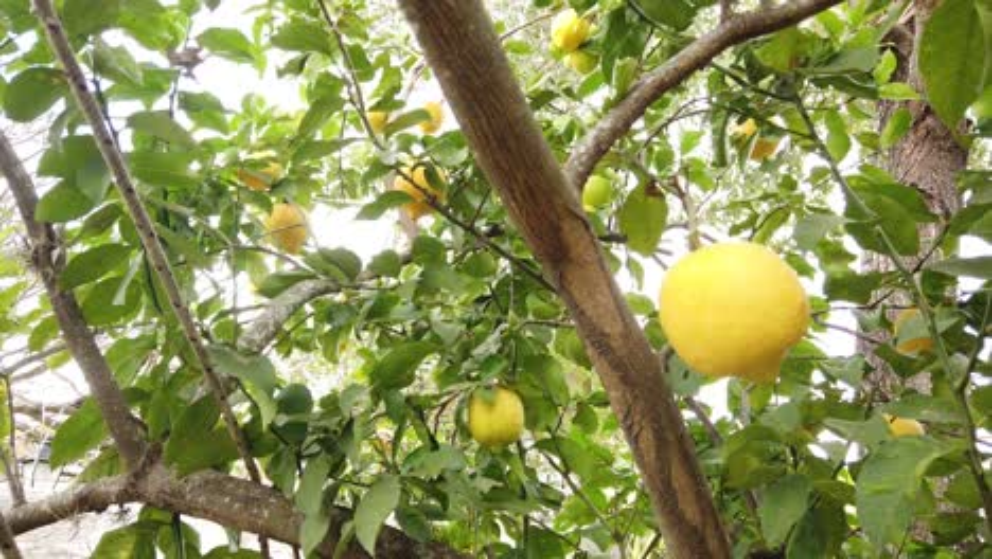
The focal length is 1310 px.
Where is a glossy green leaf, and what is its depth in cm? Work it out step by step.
Position in the image: (643, 219)
Opposite edges: (641, 253), (645, 187)
Span in pixels = sqrt((645 - 641)^2 + (253 - 187)^2) = 66 px
True span: about 6.5 cm
Distance = focal length * true span / span in pixels = 1310 * 6.5 / 66 = 129.0 cm
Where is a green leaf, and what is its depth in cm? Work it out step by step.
Position in the image: (893, 485)
Opposite edges: (872, 541), (914, 437)
Span in pixels = sqrt((914 - 872)^2 + (541 - 437)^2) = 112 px
True span: about 8.6 cm
Distance = focal length * true span / span in pixels = 1310 * 8.6 / 112 = 100.6 cm
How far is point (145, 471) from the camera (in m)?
1.352
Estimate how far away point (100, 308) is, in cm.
127.4
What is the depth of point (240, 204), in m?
1.557
